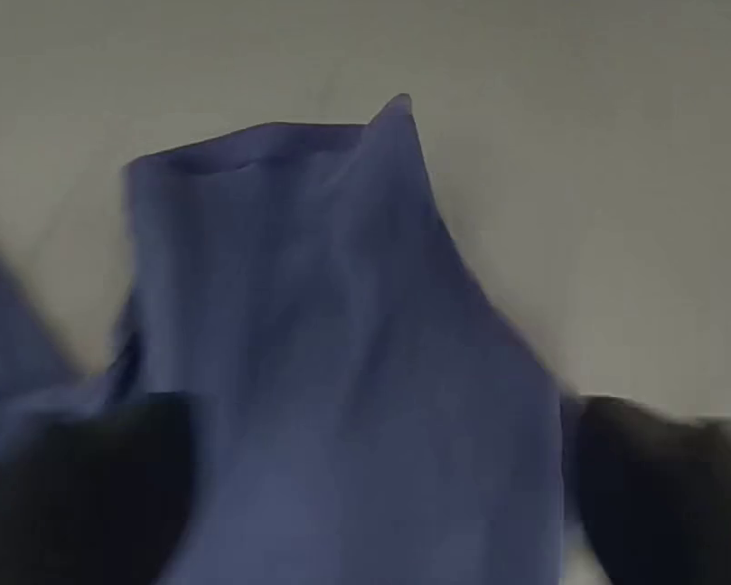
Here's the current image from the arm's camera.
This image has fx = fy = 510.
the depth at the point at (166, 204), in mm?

223 millimeters

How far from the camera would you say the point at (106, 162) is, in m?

0.240 meters

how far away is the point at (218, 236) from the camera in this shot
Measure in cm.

22.6 centimeters

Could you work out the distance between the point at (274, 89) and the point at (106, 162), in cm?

10.4 centimeters

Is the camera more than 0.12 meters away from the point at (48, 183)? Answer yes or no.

yes

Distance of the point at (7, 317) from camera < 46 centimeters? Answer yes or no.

yes

